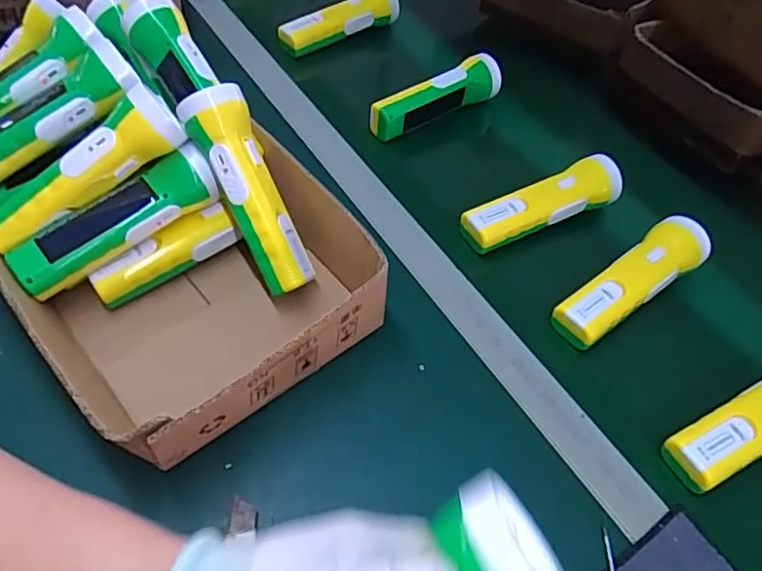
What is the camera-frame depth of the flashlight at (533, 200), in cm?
57.8
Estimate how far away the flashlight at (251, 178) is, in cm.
46.1
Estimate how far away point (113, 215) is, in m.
0.435
